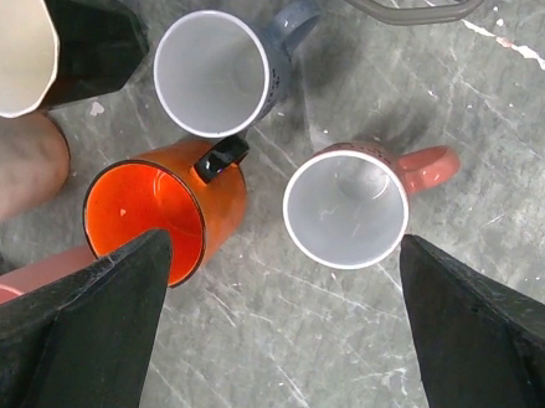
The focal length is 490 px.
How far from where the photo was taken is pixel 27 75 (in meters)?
0.293

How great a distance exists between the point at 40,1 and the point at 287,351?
0.309 m

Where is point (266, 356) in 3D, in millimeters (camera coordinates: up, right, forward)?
(-129, -5, 417)

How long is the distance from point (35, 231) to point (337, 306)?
0.925ft

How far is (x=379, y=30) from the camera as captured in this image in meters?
0.314

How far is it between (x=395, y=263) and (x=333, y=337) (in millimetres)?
83

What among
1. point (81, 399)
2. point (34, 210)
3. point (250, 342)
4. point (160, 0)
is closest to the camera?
point (81, 399)

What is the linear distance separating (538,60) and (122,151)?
12.24 inches

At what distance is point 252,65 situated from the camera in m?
0.344

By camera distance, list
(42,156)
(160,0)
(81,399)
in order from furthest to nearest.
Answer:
(42,156), (160,0), (81,399)

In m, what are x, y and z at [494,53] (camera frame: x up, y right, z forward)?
(0.095, 0.140, 0.297)

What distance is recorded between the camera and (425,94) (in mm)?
317

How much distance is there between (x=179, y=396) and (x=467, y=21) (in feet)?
1.294

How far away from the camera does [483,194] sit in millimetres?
325

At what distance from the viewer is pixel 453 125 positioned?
1.040ft

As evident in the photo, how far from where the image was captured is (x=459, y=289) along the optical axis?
0.364 feet

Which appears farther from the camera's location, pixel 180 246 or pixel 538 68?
pixel 180 246

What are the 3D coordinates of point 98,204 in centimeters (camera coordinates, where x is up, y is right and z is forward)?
(0.0, -11.4, 32.2)

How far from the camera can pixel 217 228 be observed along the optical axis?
0.319 m

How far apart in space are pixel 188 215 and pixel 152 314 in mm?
263

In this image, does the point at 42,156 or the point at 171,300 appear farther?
the point at 171,300

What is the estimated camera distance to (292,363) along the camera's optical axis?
1.349ft

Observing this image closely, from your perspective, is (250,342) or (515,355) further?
(250,342)
